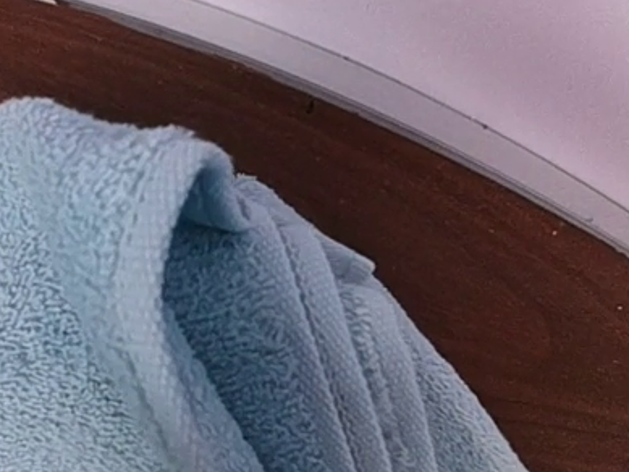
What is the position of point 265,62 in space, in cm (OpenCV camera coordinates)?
(-1.8, -6.7, 20.5)

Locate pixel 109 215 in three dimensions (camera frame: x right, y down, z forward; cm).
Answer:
(-3.0, -0.3, 7.7)

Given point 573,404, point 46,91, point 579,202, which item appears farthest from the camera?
point 579,202

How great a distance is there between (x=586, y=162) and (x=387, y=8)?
11.9 centimetres

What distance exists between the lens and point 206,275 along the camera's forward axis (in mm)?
97

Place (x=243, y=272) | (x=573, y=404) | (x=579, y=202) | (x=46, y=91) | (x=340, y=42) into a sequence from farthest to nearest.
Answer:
(x=579, y=202)
(x=340, y=42)
(x=573, y=404)
(x=46, y=91)
(x=243, y=272)

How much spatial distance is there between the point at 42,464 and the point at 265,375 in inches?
2.10

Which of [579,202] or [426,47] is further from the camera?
[579,202]

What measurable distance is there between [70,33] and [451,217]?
0.513 feet

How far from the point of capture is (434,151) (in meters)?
0.208

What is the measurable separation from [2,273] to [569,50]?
0.199 metres

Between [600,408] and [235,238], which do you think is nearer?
[235,238]

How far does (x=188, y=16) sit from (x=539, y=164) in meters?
0.166

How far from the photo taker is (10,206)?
96 millimetres

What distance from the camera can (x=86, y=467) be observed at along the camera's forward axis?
9.9cm

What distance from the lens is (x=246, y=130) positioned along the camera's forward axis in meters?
0.186

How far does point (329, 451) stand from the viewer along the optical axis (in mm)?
100

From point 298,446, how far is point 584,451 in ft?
0.501

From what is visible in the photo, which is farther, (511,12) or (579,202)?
(579,202)

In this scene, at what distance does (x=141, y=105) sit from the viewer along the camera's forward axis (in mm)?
178

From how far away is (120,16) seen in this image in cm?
19.2

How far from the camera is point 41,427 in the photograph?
0.318 feet

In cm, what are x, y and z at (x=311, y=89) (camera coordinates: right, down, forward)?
(-0.1, -5.7, 20.9)
